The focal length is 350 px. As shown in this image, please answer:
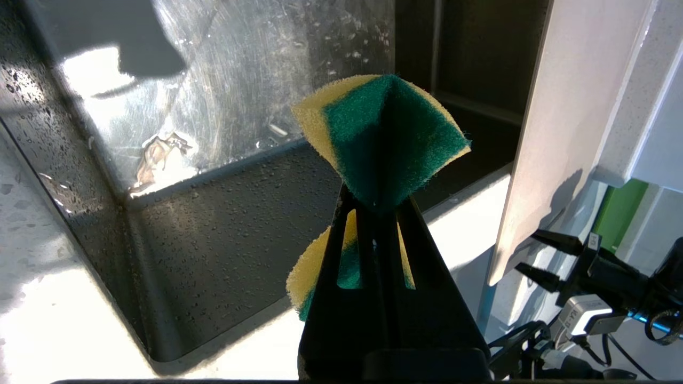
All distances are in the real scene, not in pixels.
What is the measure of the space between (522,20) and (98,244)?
49.7cm

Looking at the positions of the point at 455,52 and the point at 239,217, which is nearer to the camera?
the point at 239,217

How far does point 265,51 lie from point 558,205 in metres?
0.461

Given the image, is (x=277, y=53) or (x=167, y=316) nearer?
(x=167, y=316)

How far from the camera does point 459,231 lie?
0.352m

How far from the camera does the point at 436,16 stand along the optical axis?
493 millimetres

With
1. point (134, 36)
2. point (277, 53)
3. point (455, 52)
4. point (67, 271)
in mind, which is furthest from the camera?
point (455, 52)

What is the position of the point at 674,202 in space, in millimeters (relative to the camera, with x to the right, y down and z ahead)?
(844, 13, 870)

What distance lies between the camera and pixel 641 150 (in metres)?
0.538

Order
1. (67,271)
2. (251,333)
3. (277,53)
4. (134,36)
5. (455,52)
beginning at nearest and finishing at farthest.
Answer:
(67,271) < (251,333) < (134,36) < (277,53) < (455,52)

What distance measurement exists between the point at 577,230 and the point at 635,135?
0.651ft

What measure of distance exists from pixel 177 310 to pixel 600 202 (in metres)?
0.761

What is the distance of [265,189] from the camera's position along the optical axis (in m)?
0.373

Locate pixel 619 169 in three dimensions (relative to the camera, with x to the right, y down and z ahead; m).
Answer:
(0.446, -0.044, 0.551)

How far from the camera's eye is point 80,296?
0.152 metres

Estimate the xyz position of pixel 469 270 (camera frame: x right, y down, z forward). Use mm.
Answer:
(157, 90, 423)

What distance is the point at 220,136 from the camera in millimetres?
377

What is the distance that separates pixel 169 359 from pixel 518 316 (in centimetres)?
62.1

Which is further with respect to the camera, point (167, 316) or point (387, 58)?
point (387, 58)

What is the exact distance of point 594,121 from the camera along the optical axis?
461 mm

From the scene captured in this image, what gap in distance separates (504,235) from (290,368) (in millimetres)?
301

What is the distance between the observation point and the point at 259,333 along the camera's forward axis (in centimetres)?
23.5

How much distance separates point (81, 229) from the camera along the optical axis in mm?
170
